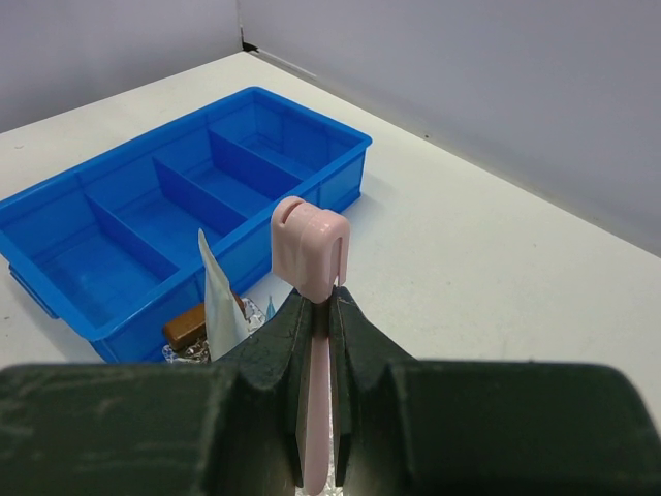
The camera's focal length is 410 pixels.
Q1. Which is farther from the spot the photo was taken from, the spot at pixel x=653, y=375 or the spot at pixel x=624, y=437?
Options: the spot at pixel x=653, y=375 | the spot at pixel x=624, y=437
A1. the spot at pixel x=653, y=375

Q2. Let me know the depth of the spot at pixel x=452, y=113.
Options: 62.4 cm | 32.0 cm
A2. 62.4 cm

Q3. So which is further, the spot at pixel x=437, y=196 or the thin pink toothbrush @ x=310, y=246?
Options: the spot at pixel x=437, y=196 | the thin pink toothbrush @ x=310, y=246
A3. the spot at pixel x=437, y=196

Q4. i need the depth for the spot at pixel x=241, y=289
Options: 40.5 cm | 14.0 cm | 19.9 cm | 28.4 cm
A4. 40.5 cm

